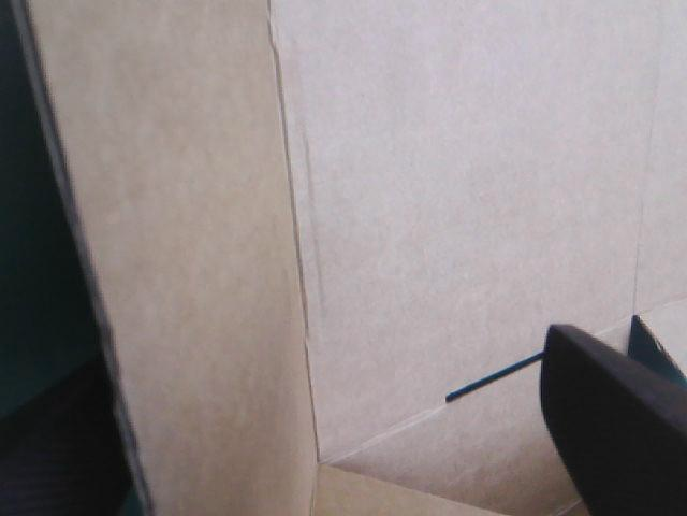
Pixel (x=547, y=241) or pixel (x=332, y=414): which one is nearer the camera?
Pixel (x=332, y=414).
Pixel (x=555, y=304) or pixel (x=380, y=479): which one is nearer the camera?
Pixel (x=380, y=479).
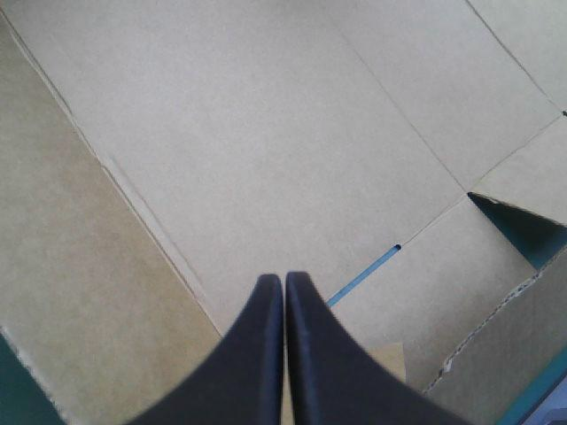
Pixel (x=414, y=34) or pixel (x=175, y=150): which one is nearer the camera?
Pixel (x=175, y=150).
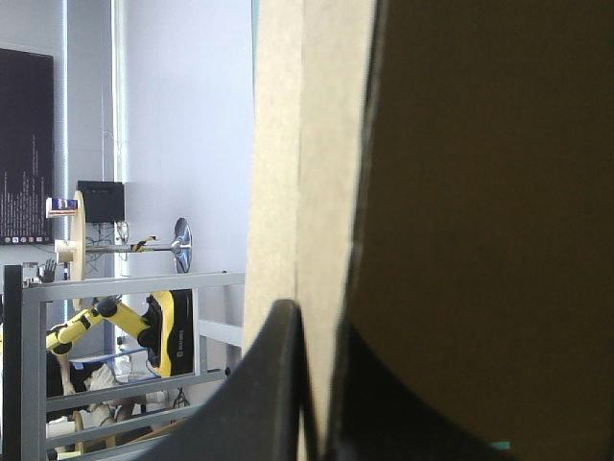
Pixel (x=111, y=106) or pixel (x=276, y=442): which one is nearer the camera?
Pixel (x=276, y=442).
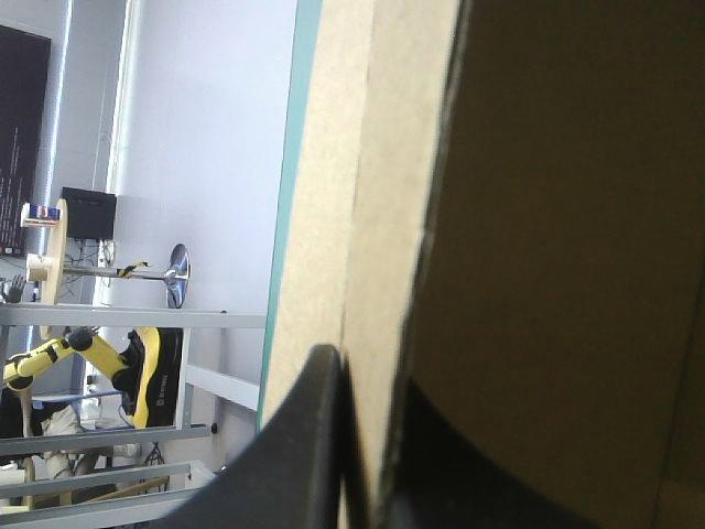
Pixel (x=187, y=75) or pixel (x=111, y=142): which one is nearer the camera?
Pixel (x=187, y=75).
